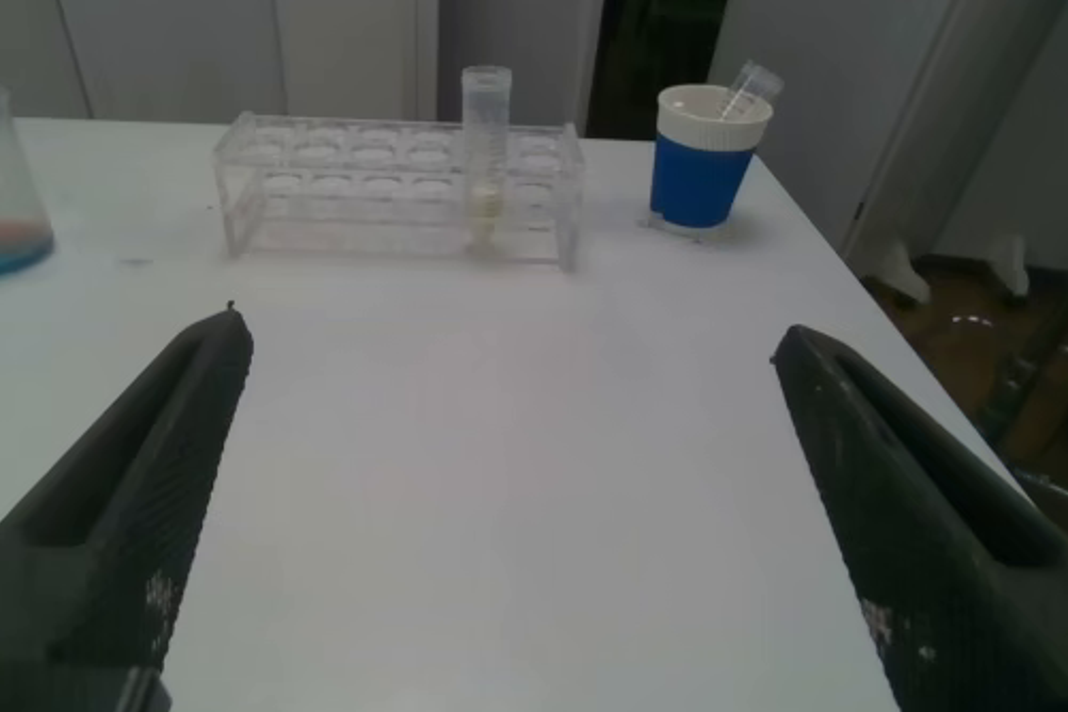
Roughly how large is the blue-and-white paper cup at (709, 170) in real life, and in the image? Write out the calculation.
Actual size ≈ 10.2 cm
Endpoints: (705, 226), (717, 86)
Apparent size = √((717 − 705)² + (226 − 86)²) = 141 px
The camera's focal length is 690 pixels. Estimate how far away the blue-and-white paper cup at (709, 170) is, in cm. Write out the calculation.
Distance from the camera = focal length × actual size / apparent size = 690 × 10.2 / 141 = 49.9 cm
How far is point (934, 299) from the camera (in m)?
1.744
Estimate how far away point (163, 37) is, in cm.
129.8
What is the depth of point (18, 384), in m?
0.371
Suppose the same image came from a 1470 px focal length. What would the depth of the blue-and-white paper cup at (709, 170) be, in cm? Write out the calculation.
Distance from the camera = focal length × actual size / apparent size = 1470 × 10.2 / 141 = 106.3 cm
